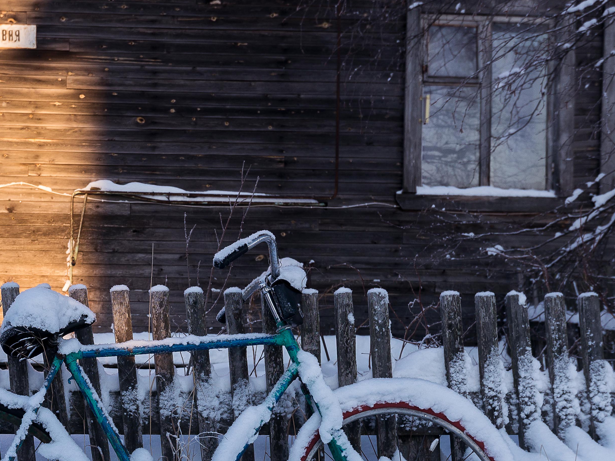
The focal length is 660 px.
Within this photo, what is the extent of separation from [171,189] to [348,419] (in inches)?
179

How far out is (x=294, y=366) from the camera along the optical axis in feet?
8.39

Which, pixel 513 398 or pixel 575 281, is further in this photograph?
pixel 575 281

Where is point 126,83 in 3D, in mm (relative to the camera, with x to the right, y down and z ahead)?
(-1846, -1492, 6694)

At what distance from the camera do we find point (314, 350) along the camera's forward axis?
2.96 metres

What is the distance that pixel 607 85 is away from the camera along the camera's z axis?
5.74 m

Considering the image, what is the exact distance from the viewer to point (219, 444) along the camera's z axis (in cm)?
268

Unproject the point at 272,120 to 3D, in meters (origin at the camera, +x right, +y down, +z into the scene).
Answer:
(-0.39, -1.13, 7.01)

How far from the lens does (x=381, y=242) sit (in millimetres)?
7238

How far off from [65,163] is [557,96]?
5.28 m

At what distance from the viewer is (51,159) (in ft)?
21.3

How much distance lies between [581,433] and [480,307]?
2.46 ft

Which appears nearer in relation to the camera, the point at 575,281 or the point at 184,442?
the point at 184,442

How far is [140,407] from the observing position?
2.73 meters

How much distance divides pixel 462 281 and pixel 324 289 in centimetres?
150

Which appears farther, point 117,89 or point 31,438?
point 117,89

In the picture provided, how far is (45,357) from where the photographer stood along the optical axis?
7.58 ft

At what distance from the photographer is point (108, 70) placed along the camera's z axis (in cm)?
665

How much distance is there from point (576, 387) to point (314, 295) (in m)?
1.33

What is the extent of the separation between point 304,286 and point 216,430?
0.83m

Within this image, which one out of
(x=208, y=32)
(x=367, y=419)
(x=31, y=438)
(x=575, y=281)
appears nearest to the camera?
(x=31, y=438)

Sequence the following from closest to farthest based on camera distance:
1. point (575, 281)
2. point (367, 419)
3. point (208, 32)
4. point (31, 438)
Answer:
point (31, 438) → point (367, 419) → point (575, 281) → point (208, 32)

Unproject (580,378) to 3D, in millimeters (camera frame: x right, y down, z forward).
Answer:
(1266, 708, 3305)
